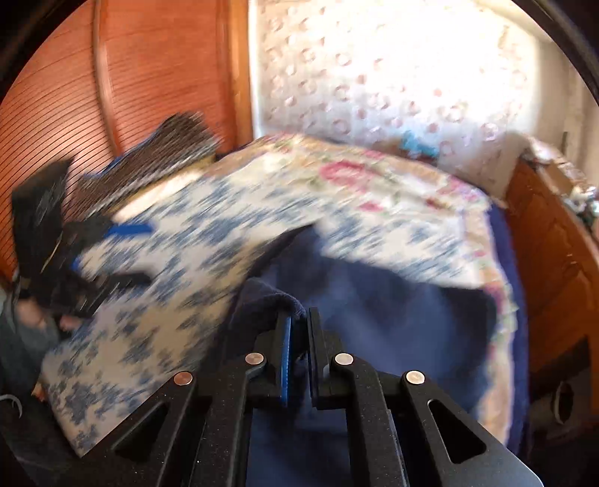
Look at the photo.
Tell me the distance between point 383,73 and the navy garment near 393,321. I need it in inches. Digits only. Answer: 74.4
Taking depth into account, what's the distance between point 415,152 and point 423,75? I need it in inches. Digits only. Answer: 25.3
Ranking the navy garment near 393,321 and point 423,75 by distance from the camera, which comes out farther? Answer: point 423,75
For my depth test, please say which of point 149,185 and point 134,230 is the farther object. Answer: point 149,185
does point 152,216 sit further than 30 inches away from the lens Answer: No
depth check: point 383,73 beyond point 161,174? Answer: Yes
